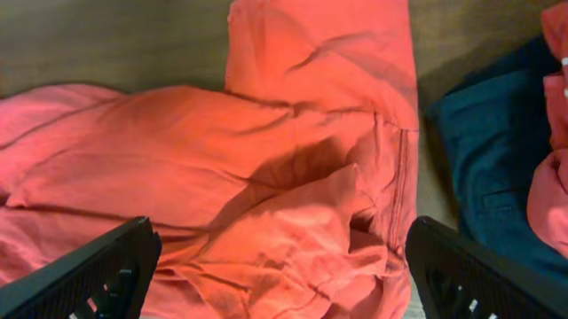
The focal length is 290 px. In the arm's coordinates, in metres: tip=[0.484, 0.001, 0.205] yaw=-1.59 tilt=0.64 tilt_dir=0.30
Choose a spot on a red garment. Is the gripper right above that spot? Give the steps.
Red garment: at (264, 169)
Spot straight below the gripper: (322, 231)
Gap right in the picture ≈ -0.067 m
Gap up in the picture ≈ 0.061 m
Picture right, in the arm's axes = (cos(yaw), sin(yaw)) = (cos(-1.59), sin(-1.59)) = (-0.019, -1.000)
Picture up, in the arm's axes = (-sin(yaw), cos(yaw)) = (1.000, -0.019)
Move = gap right · picture right + gap up · picture up = -0.067 · (-0.019, -1.000) + 0.061 · (1.000, -0.019) = (0.062, 0.066) m
New position = tip + move = (0.484, 0.001) + (0.062, 0.066) = (0.546, 0.067) m
Length of the move = √(0.062² + 0.066²) = 0.091 m
Lined up (within 0.02 m)? 0.091 ≥ 0.02, so no
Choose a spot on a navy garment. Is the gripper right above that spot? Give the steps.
Navy garment: at (488, 116)
Spot straight below the gripper: (322, 231)
Gap right in the picture ≈ 0.135 m
Gap up in the picture ≈ 0.094 m
Picture right, in the arm's axes = (cos(yaw), sin(yaw)) = (cos(-1.59), sin(-1.59)) = (-0.019, -1.000)
Picture up, in the arm's axes = (-sin(yaw), cos(yaw)) = (1.000, -0.019)
Move = gap right · picture right + gap up · picture up = 0.135 · (-0.019, -1.000) + 0.094 · (1.000, -0.019) = (0.091, -0.137) m
New position = tip + move = (0.484, 0.001) + (0.091, -0.137) = (0.575, -0.136) m
Length of the move = √(0.091² + (-0.137)²) = 0.164 m
Lined up (within 0.02 m)? 0.164 ≥ 0.02, so no
